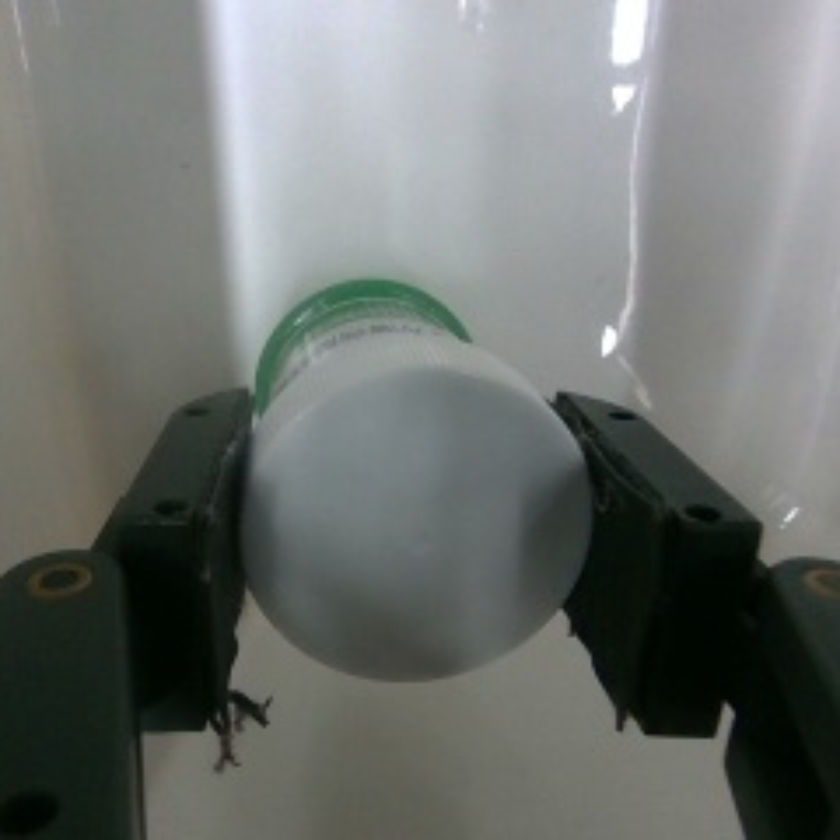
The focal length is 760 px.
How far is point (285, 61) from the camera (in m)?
0.13
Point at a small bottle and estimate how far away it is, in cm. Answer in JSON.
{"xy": [414, 498], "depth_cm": 8.4}
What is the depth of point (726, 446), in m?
0.16
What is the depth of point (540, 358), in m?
0.15
